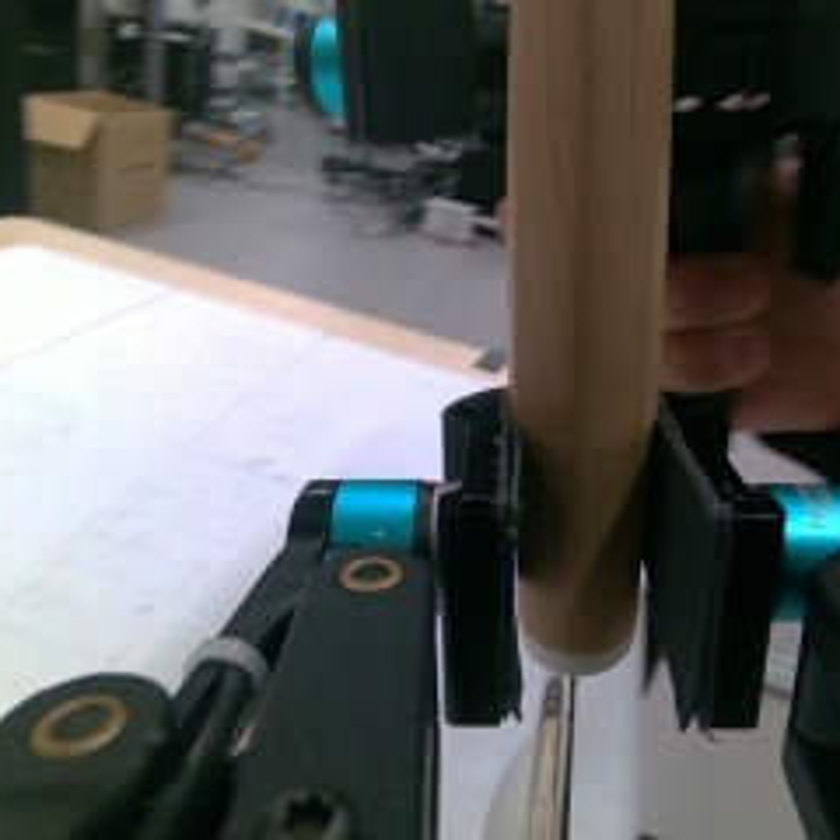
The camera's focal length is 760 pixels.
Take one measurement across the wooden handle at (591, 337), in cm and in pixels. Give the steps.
Real size ≈ 1.7 cm
Edge pixels: (512, 337), (656, 337)
Size in the image = 656 - 512 = 144 px
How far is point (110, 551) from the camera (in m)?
0.318
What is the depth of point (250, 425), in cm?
43.1
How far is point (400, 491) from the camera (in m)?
0.086
